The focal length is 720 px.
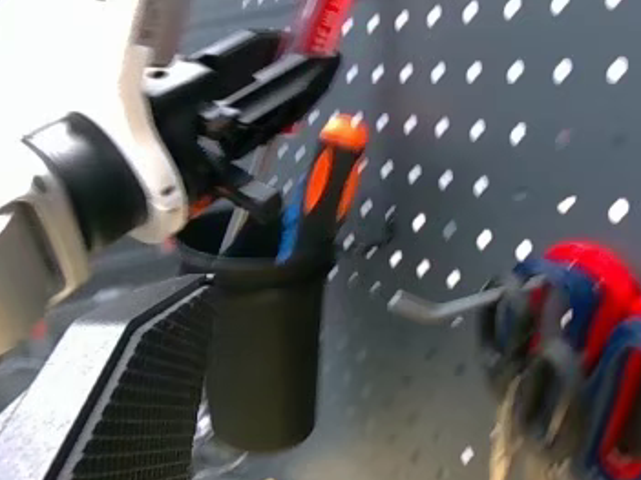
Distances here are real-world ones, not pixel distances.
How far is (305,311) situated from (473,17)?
151mm

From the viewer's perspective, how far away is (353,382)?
456 millimetres

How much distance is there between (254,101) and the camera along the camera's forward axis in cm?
30.1

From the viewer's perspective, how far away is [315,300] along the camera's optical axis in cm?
33.8

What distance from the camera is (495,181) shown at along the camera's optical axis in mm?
290

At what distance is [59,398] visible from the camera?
0.072m

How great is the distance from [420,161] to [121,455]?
275mm

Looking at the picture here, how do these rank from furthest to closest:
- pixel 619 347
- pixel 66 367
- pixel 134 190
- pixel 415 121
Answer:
pixel 415 121 > pixel 134 190 > pixel 619 347 > pixel 66 367

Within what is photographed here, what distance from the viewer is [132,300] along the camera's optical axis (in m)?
0.092

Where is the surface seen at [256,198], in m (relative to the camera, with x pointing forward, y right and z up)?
(0.290, -0.025, 0.017)

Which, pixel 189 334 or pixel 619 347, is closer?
pixel 189 334

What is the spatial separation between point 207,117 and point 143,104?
1.19 inches

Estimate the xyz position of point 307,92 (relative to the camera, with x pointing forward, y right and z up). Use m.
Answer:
(0.316, -0.005, 0.065)

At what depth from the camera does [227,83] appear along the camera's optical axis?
0.998 ft

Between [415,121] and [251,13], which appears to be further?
[251,13]

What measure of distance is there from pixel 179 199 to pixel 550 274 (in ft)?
0.453

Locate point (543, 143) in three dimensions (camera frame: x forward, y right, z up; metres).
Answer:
(0.262, 0.083, 0.036)

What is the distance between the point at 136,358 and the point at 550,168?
0.705 ft

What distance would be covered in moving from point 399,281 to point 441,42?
13.0 centimetres

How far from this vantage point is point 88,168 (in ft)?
0.834

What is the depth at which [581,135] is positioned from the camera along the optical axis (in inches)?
9.65

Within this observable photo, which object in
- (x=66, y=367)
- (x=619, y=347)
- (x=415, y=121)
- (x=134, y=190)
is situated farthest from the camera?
(x=415, y=121)

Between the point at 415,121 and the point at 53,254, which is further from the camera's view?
the point at 415,121
